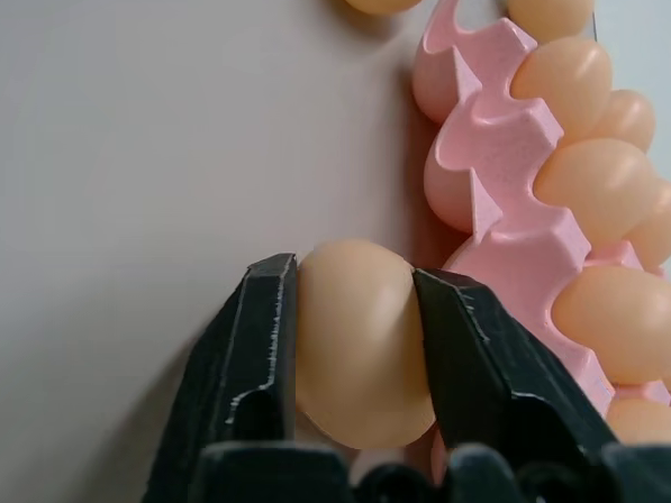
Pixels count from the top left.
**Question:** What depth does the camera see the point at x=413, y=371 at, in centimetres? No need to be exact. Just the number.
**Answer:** 9

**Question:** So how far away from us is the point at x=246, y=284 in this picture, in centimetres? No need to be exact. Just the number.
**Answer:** 8

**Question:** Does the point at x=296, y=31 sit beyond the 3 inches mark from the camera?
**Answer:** Yep.

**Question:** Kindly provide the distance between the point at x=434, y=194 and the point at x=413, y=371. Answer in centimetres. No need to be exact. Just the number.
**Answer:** 7

